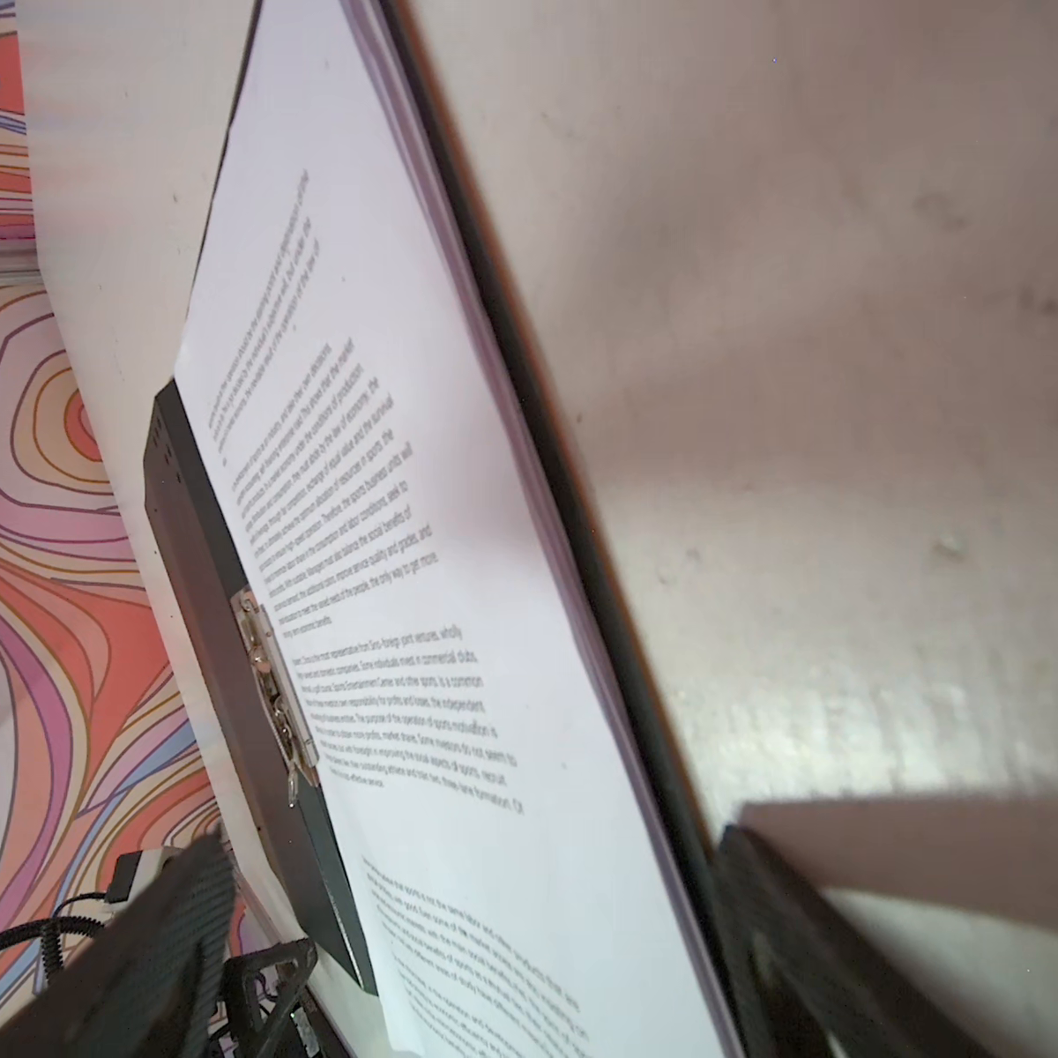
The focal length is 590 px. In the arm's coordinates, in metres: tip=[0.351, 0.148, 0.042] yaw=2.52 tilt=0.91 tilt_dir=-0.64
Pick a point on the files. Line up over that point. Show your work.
Files: at (386, 512)
Where the gripper would land: (593, 764)
Offset right in the picture ≈ -0.069 m
Offset up in the picture ≈ 0.024 m
Picture right, in the arm's axes = (cos(yaw), sin(yaw)) = (cos(2.52), sin(2.52)) = (-0.813, 0.582)
Picture up, in the arm's axes = (-sin(yaw), cos(yaw)) = (-0.582, -0.813)
Move = offset right · picture right + offset up · picture up = -0.069 · (-0.813, 0.582) + 0.024 · (-0.582, -0.813) = (0.042, -0.060) m
Goal = tip + move = (0.351, 0.148) + (0.042, -0.060) = (0.393, 0.088) m
Length of the move = √(0.042² + (-0.060)²) = 0.073 m
Lined up before the move (within 0.02 m)? 0.073 ≥ 0.02, so no
